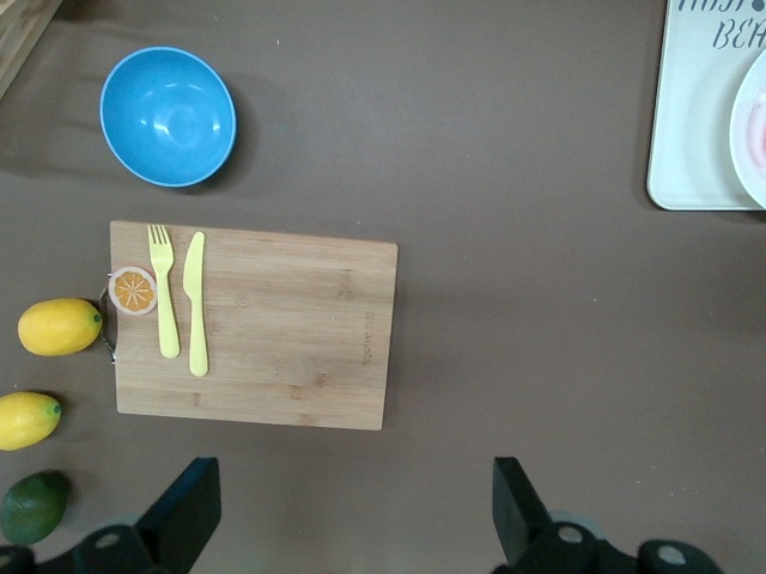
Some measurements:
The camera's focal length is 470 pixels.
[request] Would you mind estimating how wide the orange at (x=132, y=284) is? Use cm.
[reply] about 5.5 centimetres
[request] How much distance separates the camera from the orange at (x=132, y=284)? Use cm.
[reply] about 53.5 centimetres
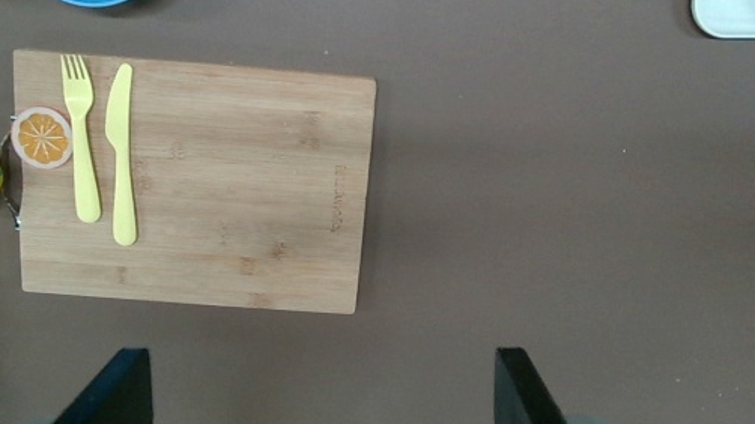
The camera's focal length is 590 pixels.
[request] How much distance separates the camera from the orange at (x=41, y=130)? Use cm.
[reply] about 53.4 centimetres
